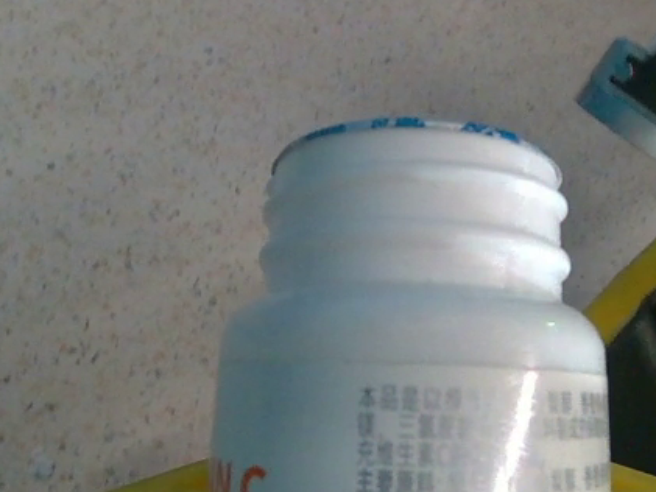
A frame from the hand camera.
Hey, which is nearer the camera, pixel (91,5) or pixel (384,234)?

pixel (384,234)

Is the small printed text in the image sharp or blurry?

Blurry, with some glare

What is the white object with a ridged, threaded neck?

It is a plastic bottle with its cap off.

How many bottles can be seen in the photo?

There is one bottle.

Let me know the depth of pixel (237,390). (Unit: centimetres)

6.3 cm

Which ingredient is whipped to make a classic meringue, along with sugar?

Egg whites

how far away is pixel (240,115) from the camera in this shot
(Unit: centimetres)

31.5 cm

Estimate the distance from the camera to the uncapped white pill bottle at (416,405). (Unit: centimetres)

5.4 cm

